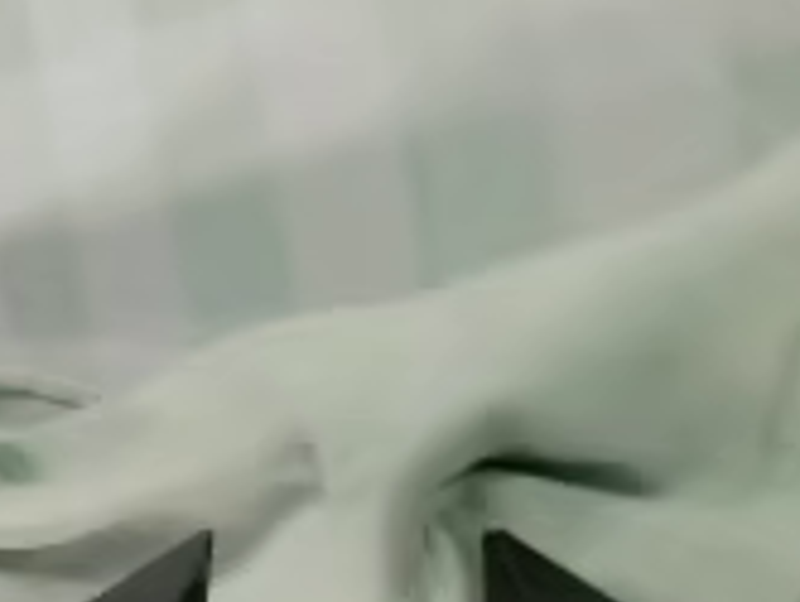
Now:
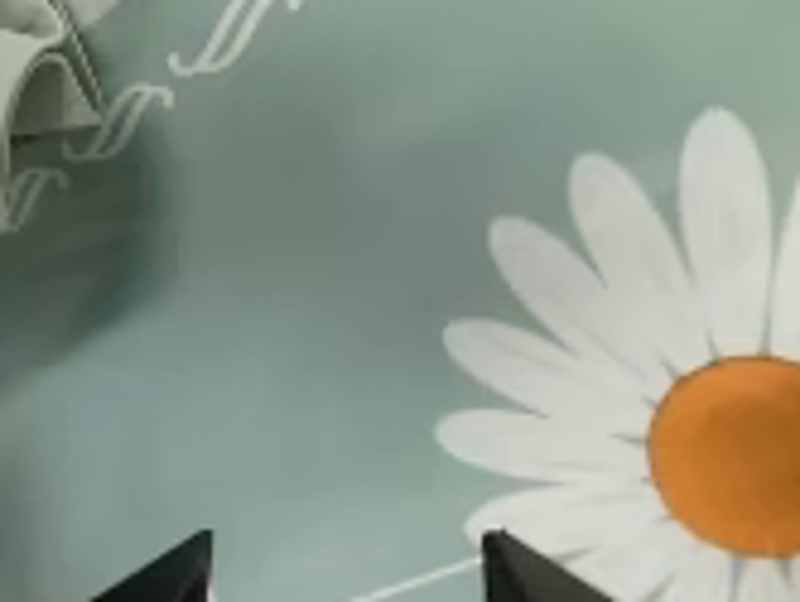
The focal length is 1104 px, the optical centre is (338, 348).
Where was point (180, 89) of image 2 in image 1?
out of view
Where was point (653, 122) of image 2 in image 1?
out of view
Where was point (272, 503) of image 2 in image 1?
out of view
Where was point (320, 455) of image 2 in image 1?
out of view
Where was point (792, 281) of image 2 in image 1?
out of view
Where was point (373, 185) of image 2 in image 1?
out of view
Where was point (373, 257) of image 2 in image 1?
out of view
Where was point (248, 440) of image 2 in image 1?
out of view
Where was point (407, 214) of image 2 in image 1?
out of view
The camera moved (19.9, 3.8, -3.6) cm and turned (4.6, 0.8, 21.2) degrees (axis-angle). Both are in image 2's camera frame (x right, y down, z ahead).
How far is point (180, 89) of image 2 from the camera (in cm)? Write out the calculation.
Same point in image 1: out of view, so can't triangulate
Estimated depth ≈ 23.3 cm
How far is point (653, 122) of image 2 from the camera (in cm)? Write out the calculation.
Same point in image 1: out of view, so can't triangulate
Estimated depth ≈ 19.2 cm
